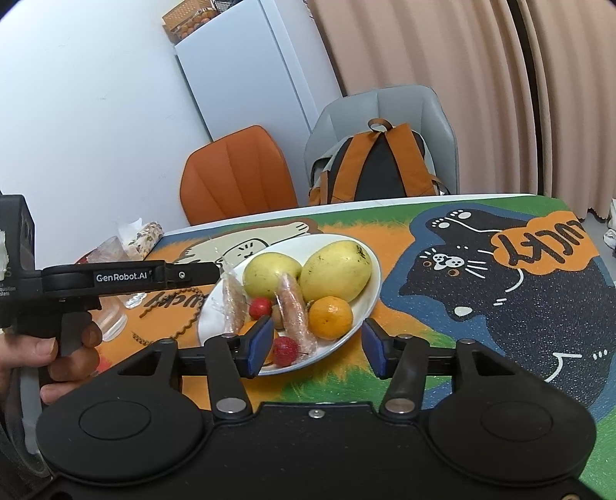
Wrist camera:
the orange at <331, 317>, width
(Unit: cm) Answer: 4.0
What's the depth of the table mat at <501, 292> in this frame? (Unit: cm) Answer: 24.2
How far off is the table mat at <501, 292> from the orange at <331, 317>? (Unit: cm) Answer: 17.2
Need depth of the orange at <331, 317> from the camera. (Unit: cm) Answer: 24.2
